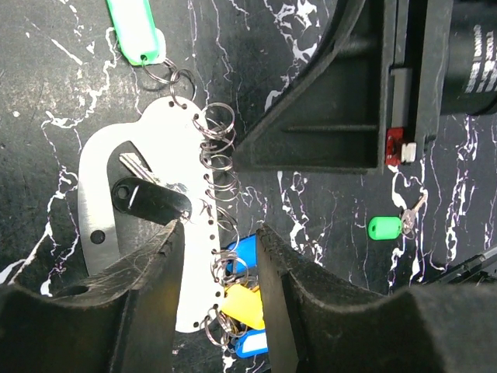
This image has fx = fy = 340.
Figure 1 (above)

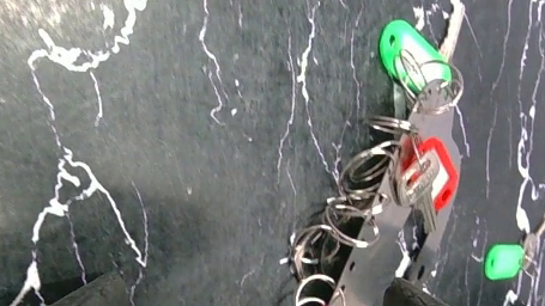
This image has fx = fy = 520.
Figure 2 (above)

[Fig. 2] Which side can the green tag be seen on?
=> right
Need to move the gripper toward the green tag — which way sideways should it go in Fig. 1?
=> left
